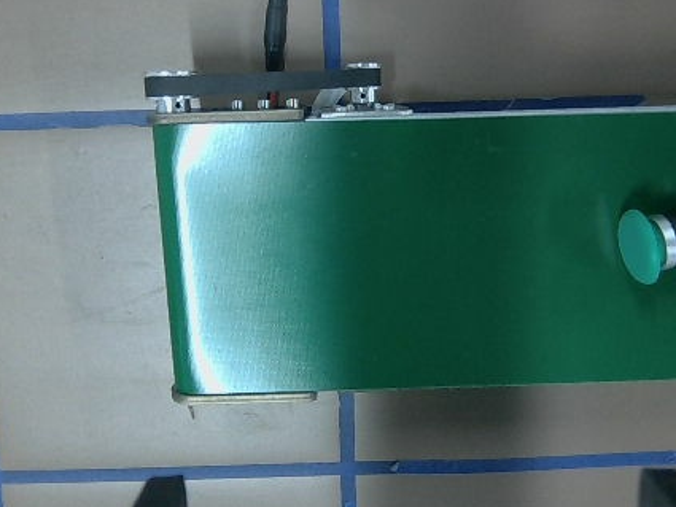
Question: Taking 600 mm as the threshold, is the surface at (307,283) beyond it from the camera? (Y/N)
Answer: N

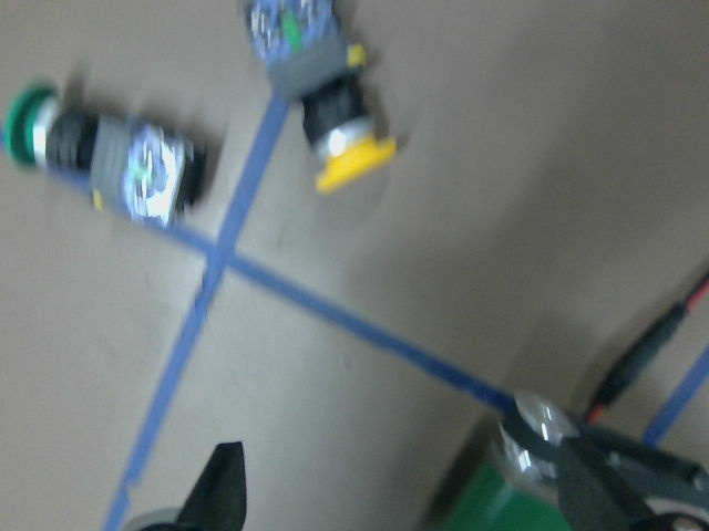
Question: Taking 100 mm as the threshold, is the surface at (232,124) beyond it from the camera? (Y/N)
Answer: Y

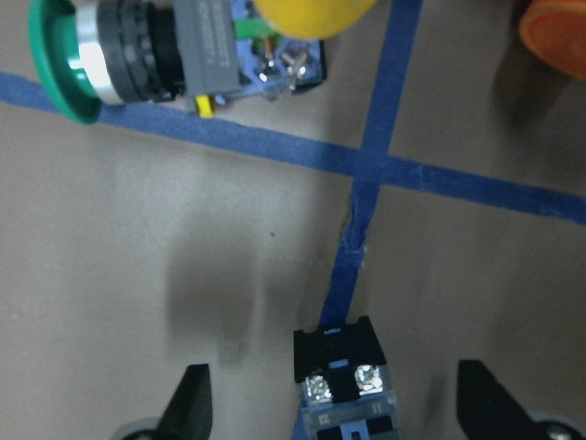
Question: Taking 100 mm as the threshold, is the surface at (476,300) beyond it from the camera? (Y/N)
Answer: Y

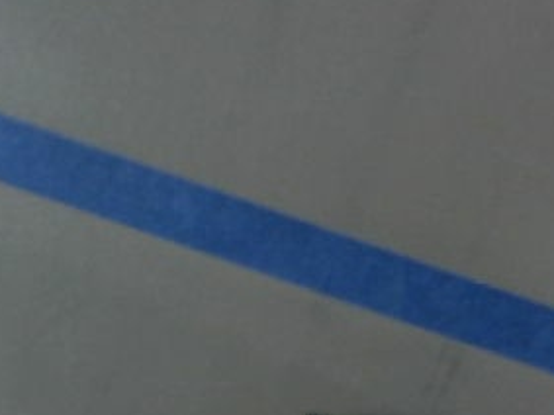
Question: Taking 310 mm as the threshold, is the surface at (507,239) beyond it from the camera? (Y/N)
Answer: N

